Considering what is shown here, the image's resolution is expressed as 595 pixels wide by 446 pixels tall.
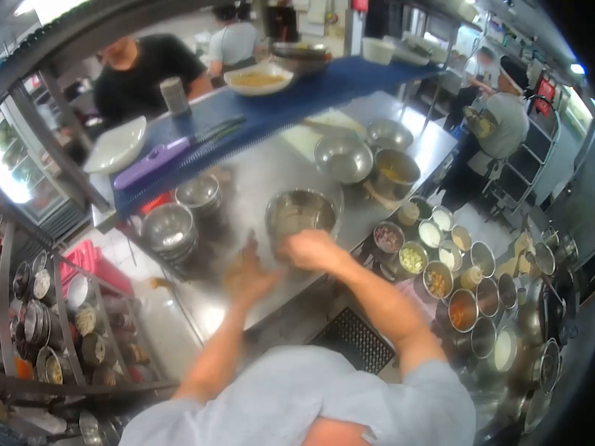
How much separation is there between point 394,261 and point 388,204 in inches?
8.45

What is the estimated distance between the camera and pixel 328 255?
391 mm

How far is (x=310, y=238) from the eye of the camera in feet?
1.355

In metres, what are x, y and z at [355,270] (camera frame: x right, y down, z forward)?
(0.102, 0.081, 0.383)

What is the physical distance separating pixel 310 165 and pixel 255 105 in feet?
1.482

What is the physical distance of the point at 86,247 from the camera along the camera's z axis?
911mm

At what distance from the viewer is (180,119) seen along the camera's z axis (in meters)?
0.436

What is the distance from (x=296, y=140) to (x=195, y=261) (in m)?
0.597

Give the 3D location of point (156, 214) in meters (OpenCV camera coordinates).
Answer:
(-0.412, -0.025, 0.582)

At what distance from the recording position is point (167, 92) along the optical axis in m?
0.383

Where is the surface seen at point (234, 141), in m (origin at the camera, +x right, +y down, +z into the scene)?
(-0.120, -0.160, 0.416)

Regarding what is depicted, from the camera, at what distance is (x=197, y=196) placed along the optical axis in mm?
737

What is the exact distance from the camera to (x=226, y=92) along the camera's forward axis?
1.618 ft

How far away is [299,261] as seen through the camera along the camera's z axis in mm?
413

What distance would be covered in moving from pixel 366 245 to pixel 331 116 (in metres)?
0.671

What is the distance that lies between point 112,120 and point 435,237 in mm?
1303

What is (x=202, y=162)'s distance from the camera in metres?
0.393
